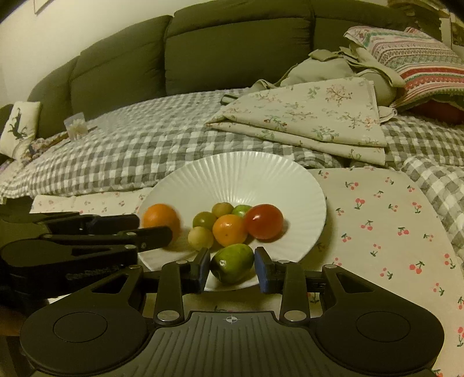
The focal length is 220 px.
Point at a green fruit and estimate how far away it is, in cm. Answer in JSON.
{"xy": [232, 262], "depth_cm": 13.1}
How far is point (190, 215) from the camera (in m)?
0.267
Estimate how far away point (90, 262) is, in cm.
9.0
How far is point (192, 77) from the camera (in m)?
0.703
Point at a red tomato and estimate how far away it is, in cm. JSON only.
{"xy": [262, 220], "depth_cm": 19.8}
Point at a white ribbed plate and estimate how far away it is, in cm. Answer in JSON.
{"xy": [232, 177], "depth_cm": 29.7}
